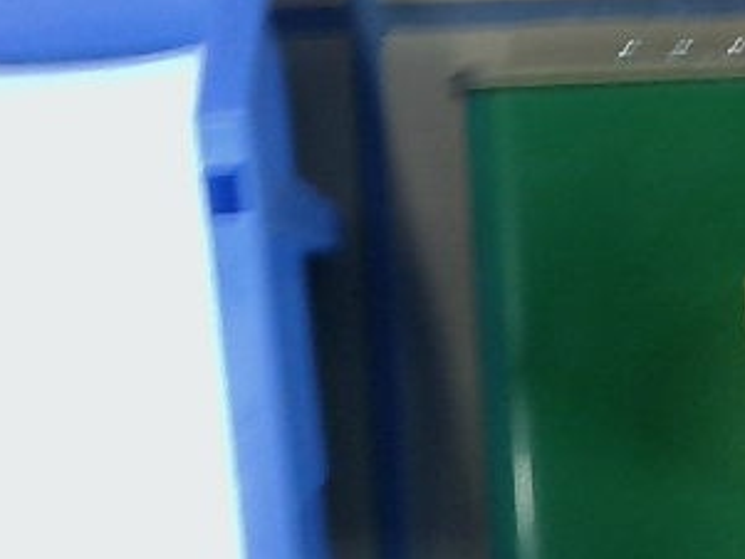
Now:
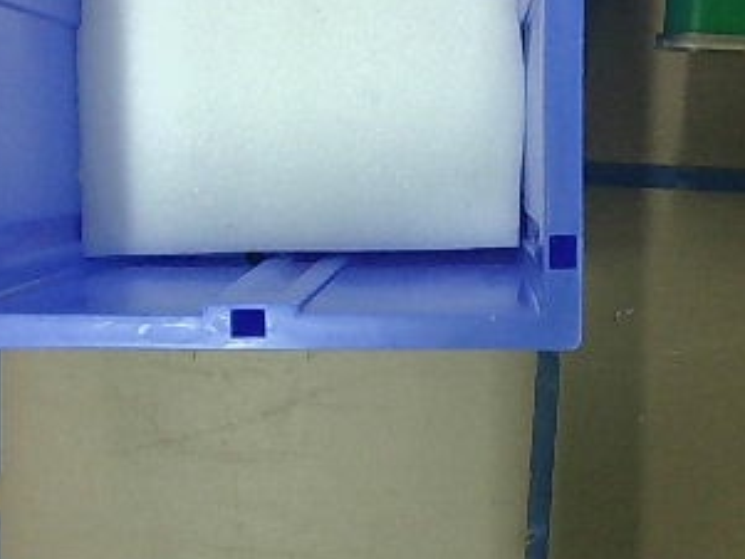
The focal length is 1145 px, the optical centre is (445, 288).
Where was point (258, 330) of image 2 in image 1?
out of view
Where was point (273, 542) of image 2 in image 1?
out of view
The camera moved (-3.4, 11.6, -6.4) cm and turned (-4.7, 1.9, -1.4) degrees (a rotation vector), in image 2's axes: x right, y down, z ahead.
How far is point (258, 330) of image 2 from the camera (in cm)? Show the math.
Match in image 1: out of view, so can't triangulate
Depth by eye ≈ 35.4 cm
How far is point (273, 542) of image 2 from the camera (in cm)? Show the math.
Match in image 1: out of view, so can't triangulate
Depth by eye ≈ 50.8 cm
